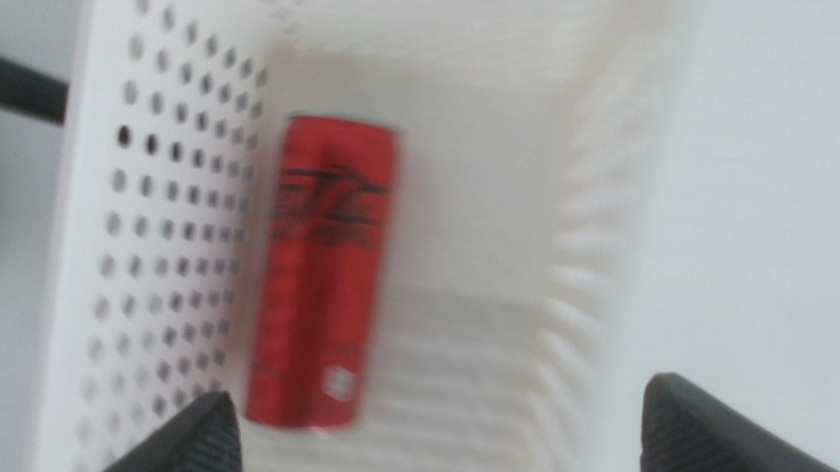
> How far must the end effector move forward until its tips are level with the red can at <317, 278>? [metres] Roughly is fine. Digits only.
0.15
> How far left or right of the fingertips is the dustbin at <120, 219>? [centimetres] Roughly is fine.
11 left
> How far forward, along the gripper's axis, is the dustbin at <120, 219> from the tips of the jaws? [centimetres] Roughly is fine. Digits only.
12
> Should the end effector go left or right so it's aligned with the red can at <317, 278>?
left
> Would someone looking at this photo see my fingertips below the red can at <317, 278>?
yes
